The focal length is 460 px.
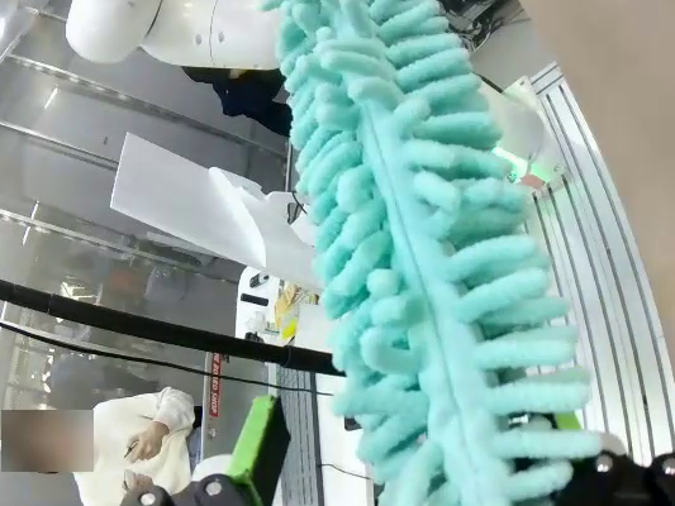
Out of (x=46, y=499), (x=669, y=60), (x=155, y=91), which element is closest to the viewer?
(x=669, y=60)

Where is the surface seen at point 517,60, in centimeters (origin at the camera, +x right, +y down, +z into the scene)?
(66.3, -72.4, 152.8)

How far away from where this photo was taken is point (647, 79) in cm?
39.4

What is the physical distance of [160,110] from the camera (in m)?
3.171

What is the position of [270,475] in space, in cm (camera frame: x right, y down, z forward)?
(-2.0, 6.4, 12.1)

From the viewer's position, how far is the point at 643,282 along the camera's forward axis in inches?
18.73

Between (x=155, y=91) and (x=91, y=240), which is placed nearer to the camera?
(x=91, y=240)

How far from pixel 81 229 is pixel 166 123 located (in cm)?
107.0

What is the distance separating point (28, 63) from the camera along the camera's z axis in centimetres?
272.3

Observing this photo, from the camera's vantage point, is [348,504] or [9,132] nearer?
[348,504]

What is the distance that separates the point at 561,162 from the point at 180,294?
2557 millimetres

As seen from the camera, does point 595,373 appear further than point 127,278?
No

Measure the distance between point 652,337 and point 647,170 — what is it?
20.1 centimetres

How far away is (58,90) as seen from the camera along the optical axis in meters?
2.804

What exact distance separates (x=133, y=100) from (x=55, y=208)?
1.041 meters

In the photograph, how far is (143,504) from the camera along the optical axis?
0.291 feet

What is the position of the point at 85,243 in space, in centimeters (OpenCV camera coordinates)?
(-155.4, -7.0, 256.3)

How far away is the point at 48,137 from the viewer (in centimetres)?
262.8

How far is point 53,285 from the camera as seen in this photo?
93.31 inches

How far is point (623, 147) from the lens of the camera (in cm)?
41.4

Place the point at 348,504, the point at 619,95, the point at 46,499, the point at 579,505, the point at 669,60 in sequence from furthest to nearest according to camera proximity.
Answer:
the point at 46,499 → the point at 348,504 → the point at 619,95 → the point at 669,60 → the point at 579,505

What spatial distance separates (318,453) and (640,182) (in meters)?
0.736

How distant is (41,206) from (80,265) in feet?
1.560
